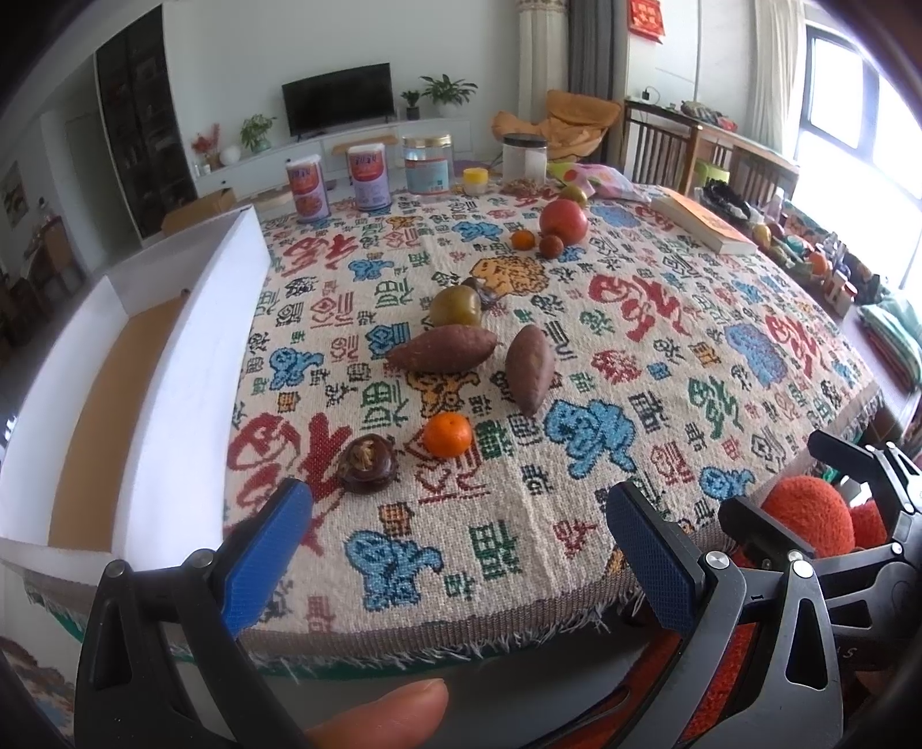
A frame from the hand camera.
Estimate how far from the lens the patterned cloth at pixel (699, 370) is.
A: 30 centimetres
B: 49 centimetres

A

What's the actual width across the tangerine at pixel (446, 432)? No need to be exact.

3 centimetres

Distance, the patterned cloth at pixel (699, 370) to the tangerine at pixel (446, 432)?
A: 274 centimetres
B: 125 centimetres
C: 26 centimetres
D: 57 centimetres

C

